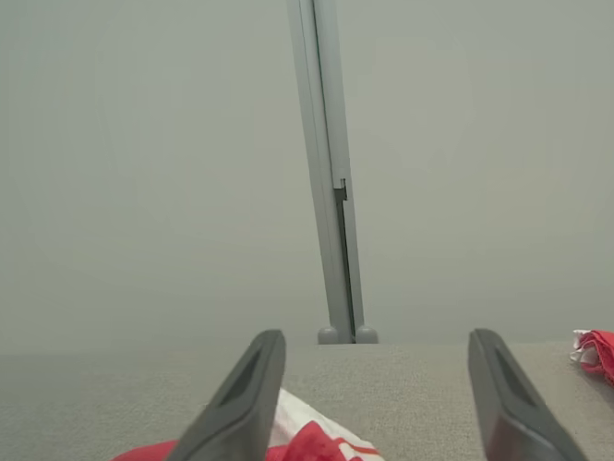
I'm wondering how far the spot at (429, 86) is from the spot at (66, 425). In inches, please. 24.6
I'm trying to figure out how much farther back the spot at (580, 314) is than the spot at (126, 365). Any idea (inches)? 8.4
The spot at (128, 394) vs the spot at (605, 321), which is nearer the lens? spot at (128, 394)
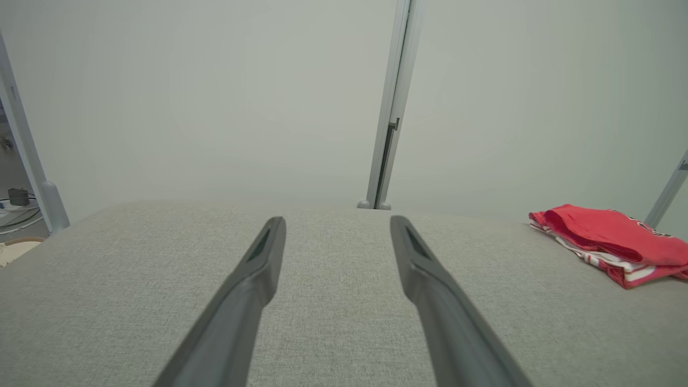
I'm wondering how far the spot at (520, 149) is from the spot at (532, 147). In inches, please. 1.6
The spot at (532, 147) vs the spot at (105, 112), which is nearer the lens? spot at (105, 112)
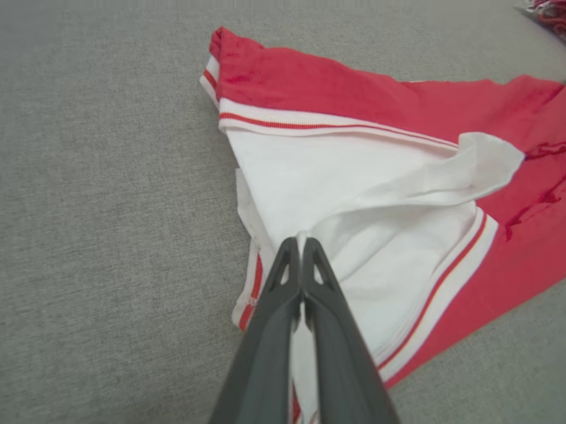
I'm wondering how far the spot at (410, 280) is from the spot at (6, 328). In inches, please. 7.3
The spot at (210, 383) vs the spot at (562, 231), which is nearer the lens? spot at (210, 383)
